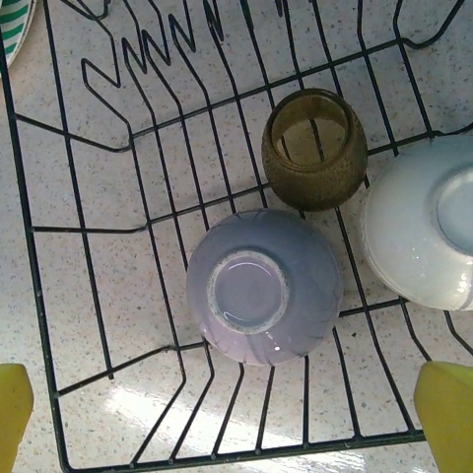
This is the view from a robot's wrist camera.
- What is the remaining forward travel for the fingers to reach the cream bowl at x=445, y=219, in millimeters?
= 123
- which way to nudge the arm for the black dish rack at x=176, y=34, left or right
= left
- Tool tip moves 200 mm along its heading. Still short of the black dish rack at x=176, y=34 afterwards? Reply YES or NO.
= YES
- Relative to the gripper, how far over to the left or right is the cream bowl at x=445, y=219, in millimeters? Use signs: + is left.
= -122
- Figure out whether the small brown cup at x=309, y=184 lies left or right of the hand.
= right
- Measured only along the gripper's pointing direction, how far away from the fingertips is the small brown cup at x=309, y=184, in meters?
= 0.156
